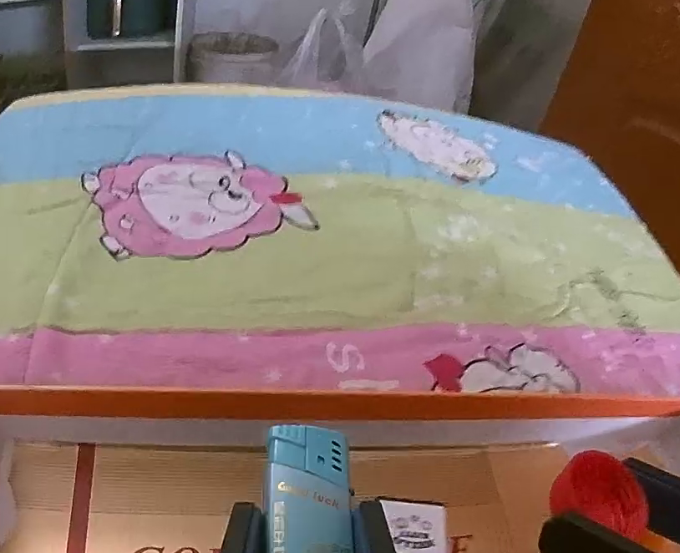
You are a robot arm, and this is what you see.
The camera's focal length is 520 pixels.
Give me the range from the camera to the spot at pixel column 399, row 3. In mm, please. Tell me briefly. Maybe 1256 mm.
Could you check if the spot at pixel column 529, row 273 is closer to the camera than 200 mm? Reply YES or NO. NO.
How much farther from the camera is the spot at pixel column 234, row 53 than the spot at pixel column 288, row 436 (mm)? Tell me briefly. Just about 1381 mm.
